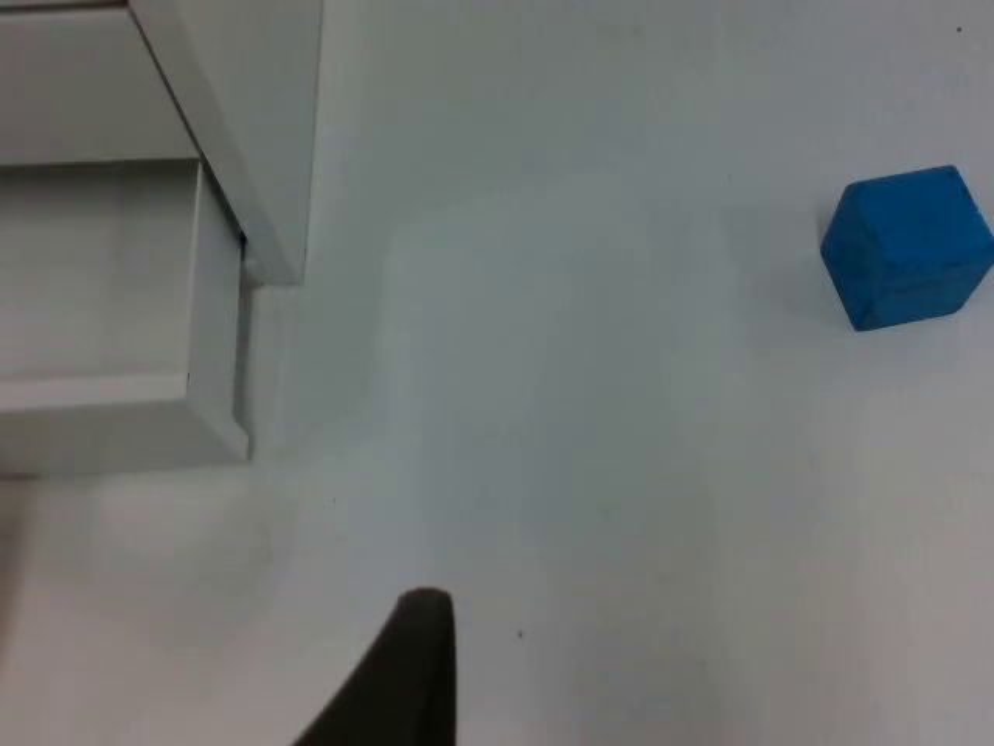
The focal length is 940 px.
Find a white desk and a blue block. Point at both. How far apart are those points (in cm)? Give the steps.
White desk: pixel (622, 390), depth ≈ 43.7 cm
Blue block: pixel (909, 247), depth ≈ 40.1 cm
Gap in the image plane ≈ 13.0 cm
Depth gap = 43.7 - 40.1 = 3.6 cm
Straight-line distance = √(gap in the image plane² + depth gap²) = √(13.0² + 3.6²) = 13.5 cm
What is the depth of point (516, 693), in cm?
38.0
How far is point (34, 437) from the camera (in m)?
0.386
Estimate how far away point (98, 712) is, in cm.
38.6
